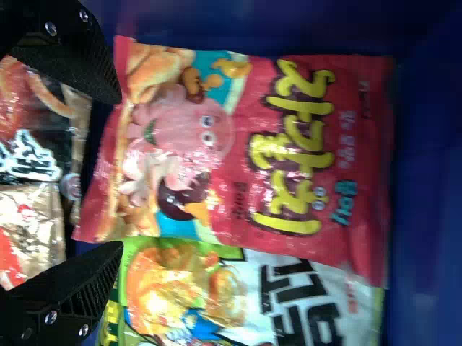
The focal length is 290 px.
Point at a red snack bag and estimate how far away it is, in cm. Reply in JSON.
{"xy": [234, 149], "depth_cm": 20.1}
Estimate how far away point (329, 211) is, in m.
0.20
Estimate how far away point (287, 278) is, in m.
0.21
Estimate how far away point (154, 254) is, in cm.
23.1
